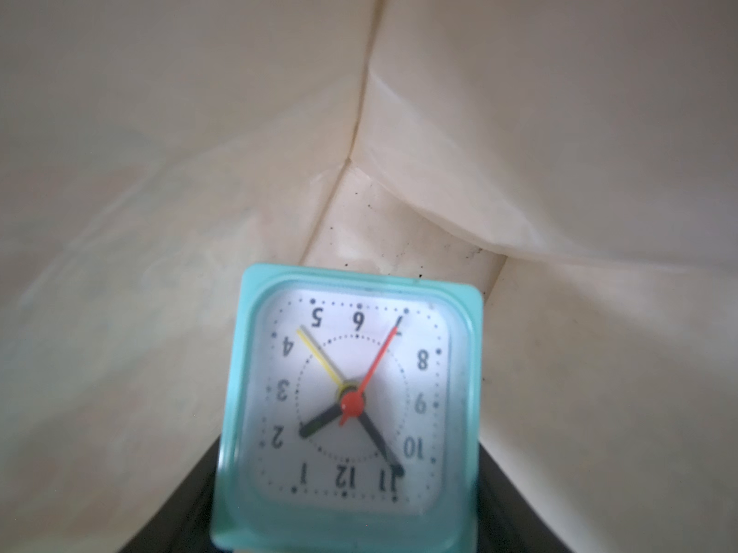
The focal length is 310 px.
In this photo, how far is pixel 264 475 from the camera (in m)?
0.07

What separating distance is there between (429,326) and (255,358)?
0.05m

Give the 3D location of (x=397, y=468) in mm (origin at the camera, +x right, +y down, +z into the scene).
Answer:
(7, 43, 76)

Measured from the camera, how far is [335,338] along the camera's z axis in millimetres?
80

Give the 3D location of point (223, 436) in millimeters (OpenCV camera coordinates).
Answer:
(-35, 36, 73)

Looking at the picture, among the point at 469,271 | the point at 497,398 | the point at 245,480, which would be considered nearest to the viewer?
the point at 245,480

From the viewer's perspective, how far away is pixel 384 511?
0.07 metres

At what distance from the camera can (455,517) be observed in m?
0.07

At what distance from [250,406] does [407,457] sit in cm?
4.0

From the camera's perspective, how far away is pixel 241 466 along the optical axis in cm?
7.2

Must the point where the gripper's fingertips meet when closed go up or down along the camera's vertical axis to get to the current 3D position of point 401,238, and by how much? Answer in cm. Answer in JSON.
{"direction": "up", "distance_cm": 8.1}

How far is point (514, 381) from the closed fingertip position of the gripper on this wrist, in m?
0.14

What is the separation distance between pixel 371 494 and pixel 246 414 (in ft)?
0.12

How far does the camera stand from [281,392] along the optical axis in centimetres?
7.7

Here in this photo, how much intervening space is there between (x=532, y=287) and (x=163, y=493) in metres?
0.32

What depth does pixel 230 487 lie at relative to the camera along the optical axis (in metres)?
0.07

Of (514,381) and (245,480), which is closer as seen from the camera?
(245,480)

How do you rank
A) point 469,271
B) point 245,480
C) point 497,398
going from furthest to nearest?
1. point 469,271
2. point 497,398
3. point 245,480

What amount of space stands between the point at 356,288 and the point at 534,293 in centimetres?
17.7

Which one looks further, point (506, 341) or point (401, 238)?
point (401, 238)

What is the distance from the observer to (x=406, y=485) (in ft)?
0.25

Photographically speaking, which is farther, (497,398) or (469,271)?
(469,271)

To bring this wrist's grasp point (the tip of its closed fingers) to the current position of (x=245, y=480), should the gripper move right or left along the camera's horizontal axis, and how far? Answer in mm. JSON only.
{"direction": "left", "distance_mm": 23}

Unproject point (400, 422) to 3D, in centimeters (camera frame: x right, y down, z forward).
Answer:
(0.7, 3.4, 7.8)

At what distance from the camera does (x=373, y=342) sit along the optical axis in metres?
0.08

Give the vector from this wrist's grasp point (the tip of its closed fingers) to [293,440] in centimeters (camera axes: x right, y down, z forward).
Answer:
(-1.3, -1.2, -2.0)
